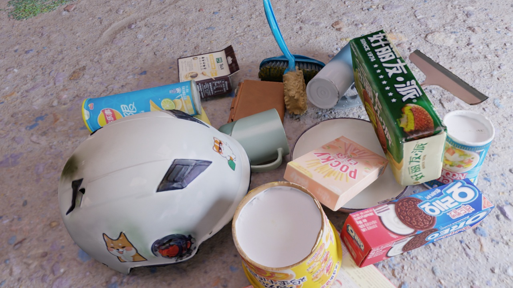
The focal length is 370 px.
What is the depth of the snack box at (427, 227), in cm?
50.8
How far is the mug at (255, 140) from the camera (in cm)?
61.4
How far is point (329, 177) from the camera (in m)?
0.51
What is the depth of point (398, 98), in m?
0.54
